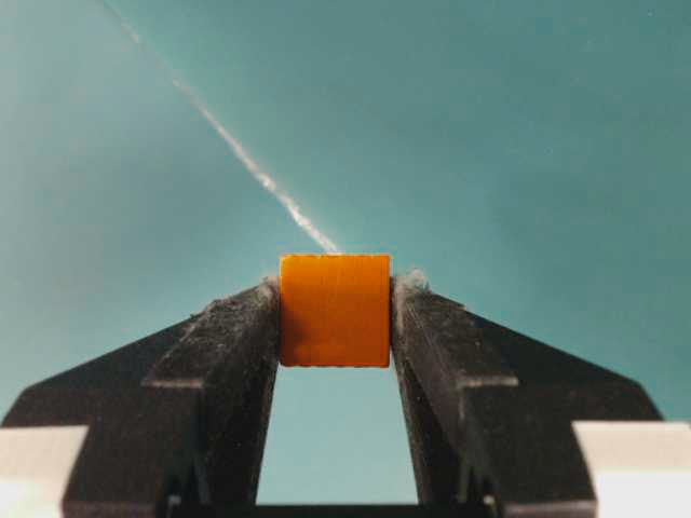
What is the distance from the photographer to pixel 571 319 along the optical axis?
291mm

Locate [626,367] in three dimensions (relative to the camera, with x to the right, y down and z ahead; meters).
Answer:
(0.116, 0.040, 0.285)

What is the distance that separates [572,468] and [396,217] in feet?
0.79

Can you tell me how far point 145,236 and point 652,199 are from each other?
0.23 m

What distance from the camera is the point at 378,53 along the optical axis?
32.3 centimetres

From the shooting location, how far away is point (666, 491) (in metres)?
0.08

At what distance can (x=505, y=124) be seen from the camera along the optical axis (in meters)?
0.31

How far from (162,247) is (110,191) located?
39 mm

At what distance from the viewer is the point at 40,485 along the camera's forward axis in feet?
0.25

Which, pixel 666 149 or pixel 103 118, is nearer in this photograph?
pixel 666 149

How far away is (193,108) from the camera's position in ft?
1.14

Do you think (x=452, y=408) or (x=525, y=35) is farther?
(x=525, y=35)

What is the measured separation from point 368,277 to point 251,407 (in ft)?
0.11

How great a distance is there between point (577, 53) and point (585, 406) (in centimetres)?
26.1

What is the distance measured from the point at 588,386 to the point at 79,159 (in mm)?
310

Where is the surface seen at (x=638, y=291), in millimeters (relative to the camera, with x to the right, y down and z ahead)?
(122, 10, 288)

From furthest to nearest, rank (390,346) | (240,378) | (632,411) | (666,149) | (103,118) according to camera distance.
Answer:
(103,118) → (666,149) → (390,346) → (240,378) → (632,411)

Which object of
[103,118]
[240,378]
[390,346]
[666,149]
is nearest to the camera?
[240,378]

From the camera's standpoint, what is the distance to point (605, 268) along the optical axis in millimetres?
291

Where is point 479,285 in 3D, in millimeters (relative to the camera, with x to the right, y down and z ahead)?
(59, 7, 300)

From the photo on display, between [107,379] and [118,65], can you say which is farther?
[118,65]

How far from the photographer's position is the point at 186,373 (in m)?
0.10

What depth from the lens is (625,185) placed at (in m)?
0.29
